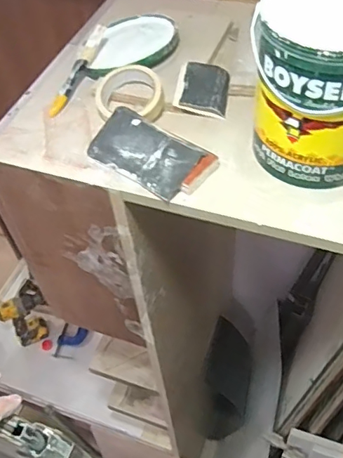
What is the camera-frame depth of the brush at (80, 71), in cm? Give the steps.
Edges: (103, 26), (51, 118)
Actual size parallel to the image plane ≈ 16.8 cm
Size in pixels = sqrt((103 - 51)^2 + (118 - 26)^2) = 106 px
Focal length ≈ 500 px
Distance = focal length * actual size / size in pixels = 500 * 16.8 / 106 = 79.2 cm
